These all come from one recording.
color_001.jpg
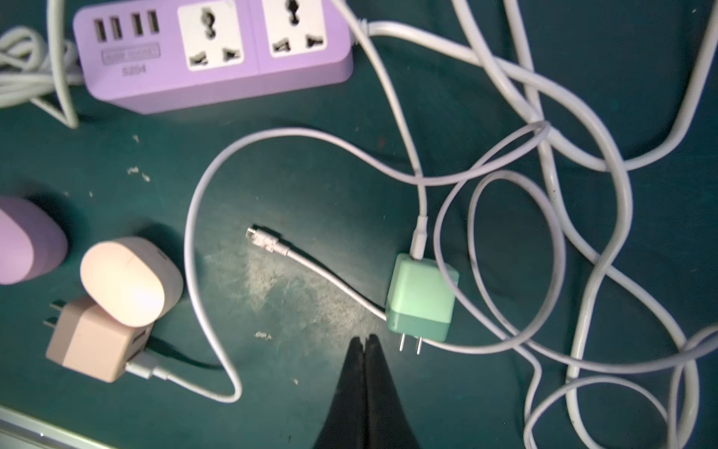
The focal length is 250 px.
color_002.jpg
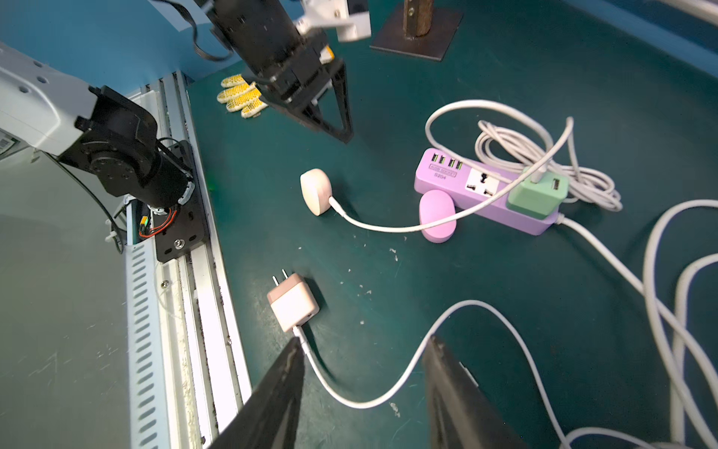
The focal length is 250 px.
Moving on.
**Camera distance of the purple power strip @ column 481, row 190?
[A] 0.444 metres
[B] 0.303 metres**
B

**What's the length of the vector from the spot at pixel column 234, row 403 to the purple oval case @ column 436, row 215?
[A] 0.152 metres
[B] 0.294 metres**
B

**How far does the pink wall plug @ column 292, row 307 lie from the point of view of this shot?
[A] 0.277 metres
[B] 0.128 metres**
A

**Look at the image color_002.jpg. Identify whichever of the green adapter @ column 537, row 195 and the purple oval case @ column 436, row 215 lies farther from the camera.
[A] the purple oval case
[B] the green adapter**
A

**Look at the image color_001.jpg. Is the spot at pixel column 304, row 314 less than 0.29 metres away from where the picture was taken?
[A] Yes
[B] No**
A

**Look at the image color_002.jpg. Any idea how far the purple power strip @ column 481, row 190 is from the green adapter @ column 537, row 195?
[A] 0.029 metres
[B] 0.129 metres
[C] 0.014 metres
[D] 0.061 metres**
D

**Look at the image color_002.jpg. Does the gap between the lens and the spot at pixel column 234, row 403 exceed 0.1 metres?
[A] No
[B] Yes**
B

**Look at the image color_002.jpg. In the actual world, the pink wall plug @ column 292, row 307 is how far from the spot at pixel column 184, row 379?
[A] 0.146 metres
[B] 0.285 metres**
A

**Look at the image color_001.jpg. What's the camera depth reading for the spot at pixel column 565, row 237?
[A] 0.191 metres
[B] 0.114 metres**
A

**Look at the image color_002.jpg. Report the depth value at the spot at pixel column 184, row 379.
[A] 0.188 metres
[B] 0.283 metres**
B

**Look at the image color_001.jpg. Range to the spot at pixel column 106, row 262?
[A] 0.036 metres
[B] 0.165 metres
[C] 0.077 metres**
B

